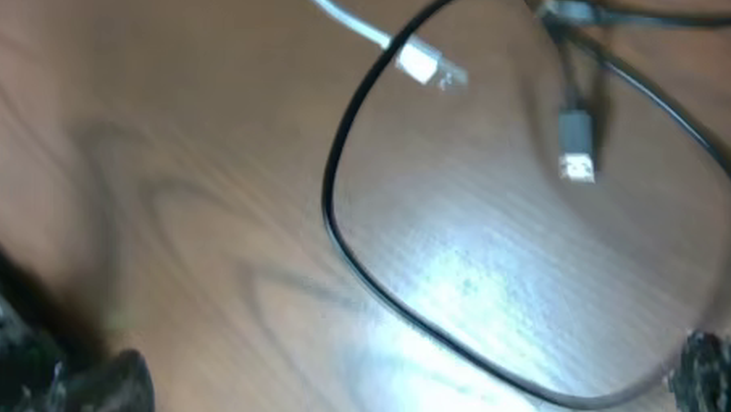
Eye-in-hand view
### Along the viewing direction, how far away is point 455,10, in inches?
10.4

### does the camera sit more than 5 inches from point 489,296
yep

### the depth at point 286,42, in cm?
32.5

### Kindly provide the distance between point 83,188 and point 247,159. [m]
0.193

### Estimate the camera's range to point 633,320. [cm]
23.2

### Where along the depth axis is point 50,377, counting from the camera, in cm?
44.5

